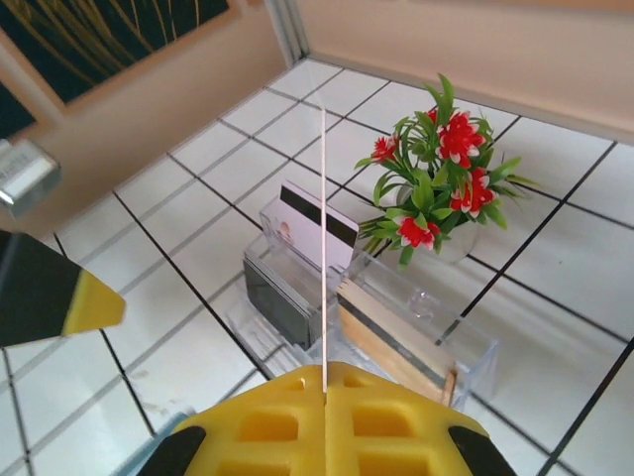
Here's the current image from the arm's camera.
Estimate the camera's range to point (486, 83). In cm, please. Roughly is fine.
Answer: 50 centimetres
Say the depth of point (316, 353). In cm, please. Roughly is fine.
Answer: 29 centimetres
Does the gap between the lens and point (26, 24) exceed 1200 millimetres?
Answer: No
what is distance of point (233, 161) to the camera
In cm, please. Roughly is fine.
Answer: 55 centimetres
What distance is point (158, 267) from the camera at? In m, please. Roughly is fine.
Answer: 0.46 metres
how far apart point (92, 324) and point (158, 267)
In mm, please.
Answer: 257 millimetres
